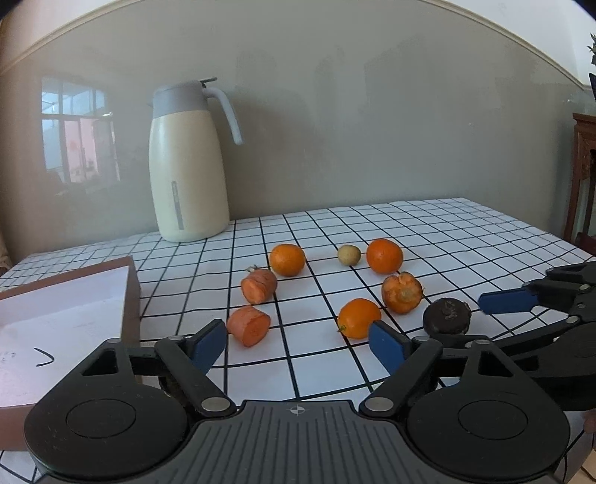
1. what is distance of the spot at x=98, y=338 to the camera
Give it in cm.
21.0 cm.
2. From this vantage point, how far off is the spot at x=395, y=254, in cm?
29.0 cm.
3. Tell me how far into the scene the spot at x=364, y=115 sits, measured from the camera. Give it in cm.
52.7 cm.
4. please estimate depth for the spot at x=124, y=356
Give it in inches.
3.0 in.
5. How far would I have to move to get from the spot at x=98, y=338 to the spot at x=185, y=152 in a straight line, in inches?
11.9 in.
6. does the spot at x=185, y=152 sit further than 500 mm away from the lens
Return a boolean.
False
